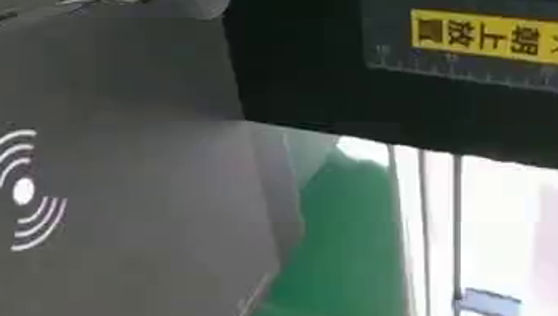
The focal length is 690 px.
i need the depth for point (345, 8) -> Around 0.358 metres
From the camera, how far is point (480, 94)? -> Around 0.342 metres
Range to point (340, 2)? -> Around 0.357 metres
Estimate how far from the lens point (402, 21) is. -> Around 0.343 metres
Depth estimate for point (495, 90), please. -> Around 0.336 metres
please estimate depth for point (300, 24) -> Around 0.379 metres
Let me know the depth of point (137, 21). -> Around 0.342 metres
